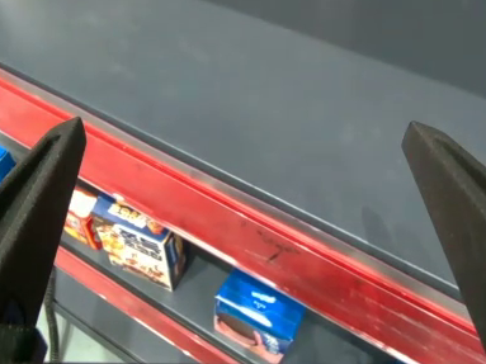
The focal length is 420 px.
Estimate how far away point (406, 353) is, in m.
0.246
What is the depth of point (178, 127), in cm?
27.5
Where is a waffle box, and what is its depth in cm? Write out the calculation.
Position in the image: (145, 249)
Opposite edges: (93, 221), (185, 267)
Apparent size = √((185 − 93)² + (267 − 221)²) = 103 px
Physical size ≈ 14.7 cm
Distance = focal length × physical size / apparent size = 420 × 14.7 / 103 = 59.9 cm
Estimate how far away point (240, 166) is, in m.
0.259
